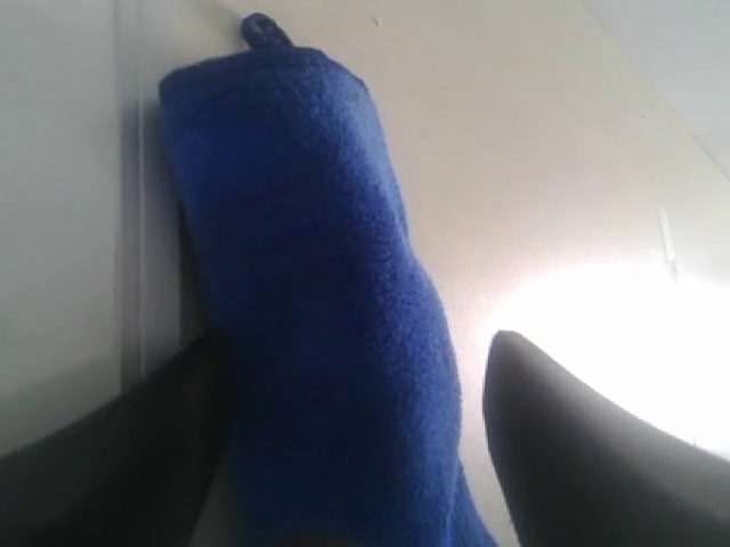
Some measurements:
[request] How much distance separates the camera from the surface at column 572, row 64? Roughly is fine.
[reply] 41 centimetres
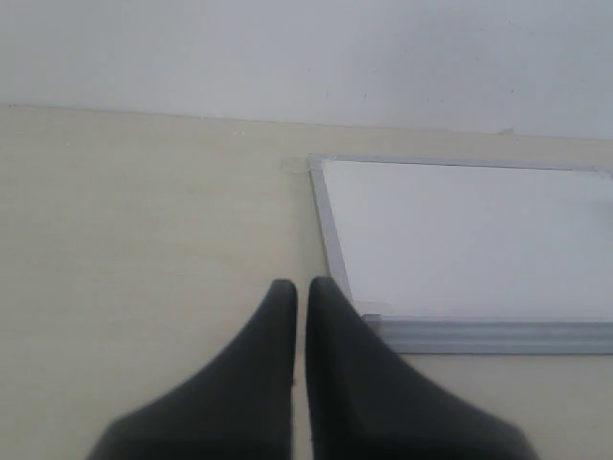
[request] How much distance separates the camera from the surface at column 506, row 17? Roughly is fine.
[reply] 62 centimetres
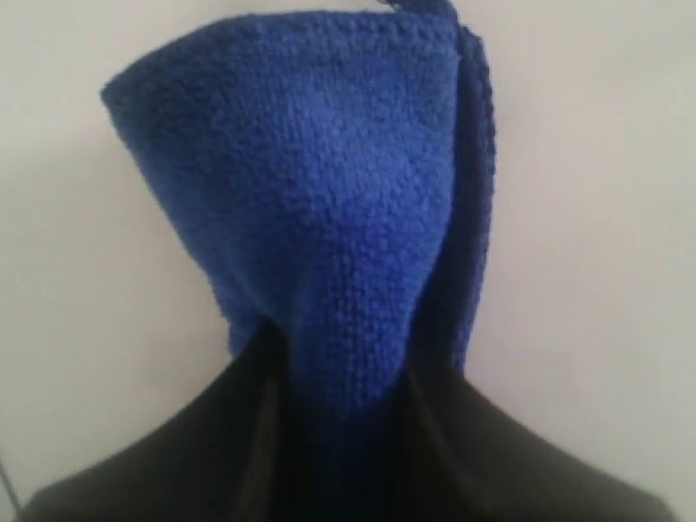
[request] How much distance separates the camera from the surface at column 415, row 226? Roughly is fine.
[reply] 10 centimetres
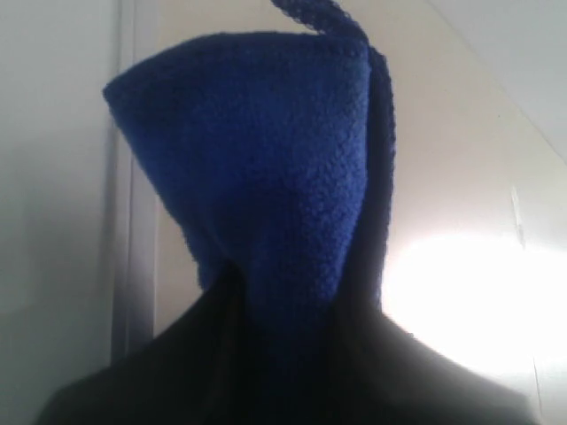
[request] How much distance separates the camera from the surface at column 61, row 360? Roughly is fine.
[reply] 12 centimetres
